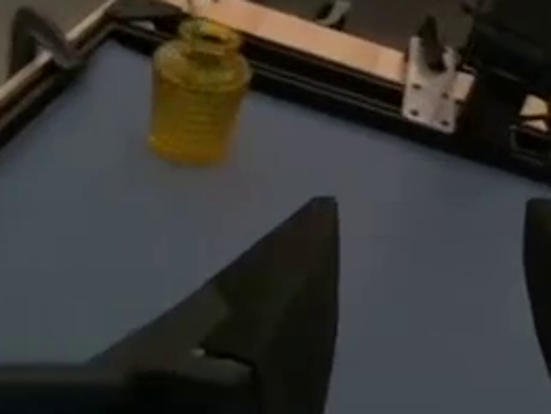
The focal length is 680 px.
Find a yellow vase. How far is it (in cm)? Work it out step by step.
Position in the image: (202, 74)
Edge pixels: (197, 162), (205, 22)
Apparent span = sqrt((205 - 197)**2 + (162 - 22)**2) = 140 px
Real span ~ 10.8 cm
Distance = focal length * real span / apparent span = 680 * 10.8 / 140 = 52.5 cm
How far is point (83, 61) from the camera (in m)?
0.57
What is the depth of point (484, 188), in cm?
62.3
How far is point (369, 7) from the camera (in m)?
2.99
